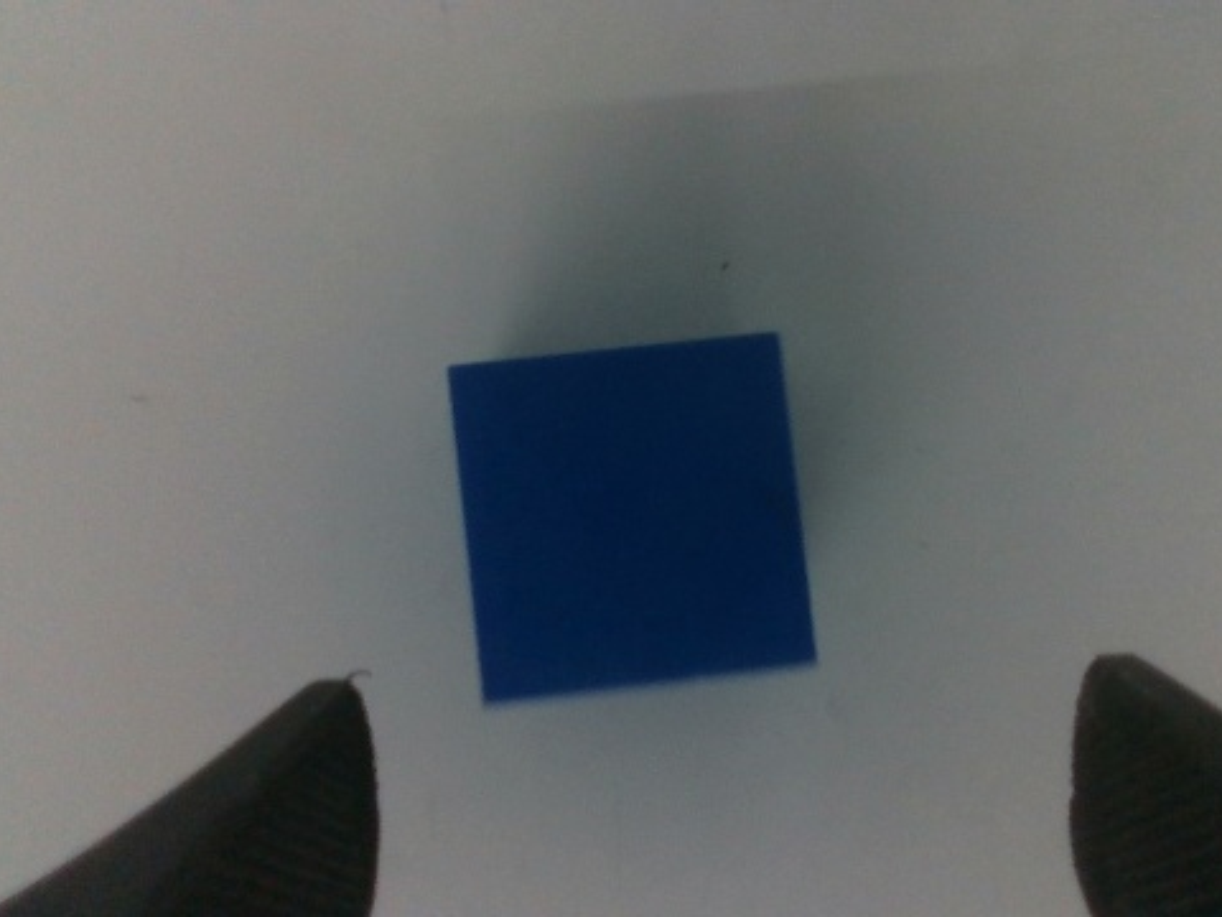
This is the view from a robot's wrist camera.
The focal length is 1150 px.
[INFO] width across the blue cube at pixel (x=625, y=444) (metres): 0.051
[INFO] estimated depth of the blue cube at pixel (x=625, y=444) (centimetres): 17.4
